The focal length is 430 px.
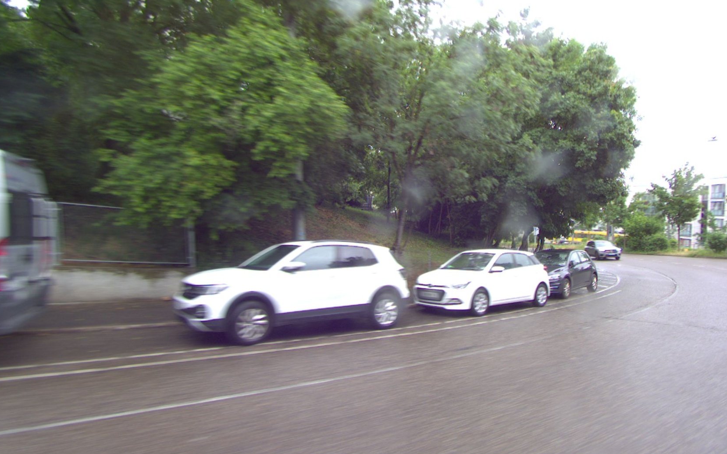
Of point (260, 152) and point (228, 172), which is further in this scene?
point (228, 172)

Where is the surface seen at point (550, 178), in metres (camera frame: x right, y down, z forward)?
(7.87, -1.97, 17.82)

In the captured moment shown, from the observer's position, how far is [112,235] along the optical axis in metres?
10.1

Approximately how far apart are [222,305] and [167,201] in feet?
10.3

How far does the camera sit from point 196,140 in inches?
335

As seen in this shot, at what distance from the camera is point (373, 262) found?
8.01m

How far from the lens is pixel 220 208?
9.11 metres

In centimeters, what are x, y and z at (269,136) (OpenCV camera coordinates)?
(-172, -161, 815)

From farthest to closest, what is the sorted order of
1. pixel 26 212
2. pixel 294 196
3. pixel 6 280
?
pixel 294 196 > pixel 26 212 > pixel 6 280

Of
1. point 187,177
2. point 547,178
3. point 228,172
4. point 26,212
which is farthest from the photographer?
point 547,178

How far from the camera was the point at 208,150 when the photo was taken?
27.7ft

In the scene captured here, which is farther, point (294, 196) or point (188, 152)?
point (294, 196)

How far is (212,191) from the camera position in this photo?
9.05 metres

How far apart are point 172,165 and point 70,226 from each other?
446 centimetres

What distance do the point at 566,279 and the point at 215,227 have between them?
1037 cm

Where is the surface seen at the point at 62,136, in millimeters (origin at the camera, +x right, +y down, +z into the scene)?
(-6400, -1850, 9638)

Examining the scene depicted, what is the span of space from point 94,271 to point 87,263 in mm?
201

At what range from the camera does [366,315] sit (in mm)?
7796

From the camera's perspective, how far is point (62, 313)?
25.7ft

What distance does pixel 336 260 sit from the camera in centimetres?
746

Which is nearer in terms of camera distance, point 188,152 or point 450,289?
point 188,152

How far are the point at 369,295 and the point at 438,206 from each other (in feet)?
96.7

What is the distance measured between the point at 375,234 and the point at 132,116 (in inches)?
650
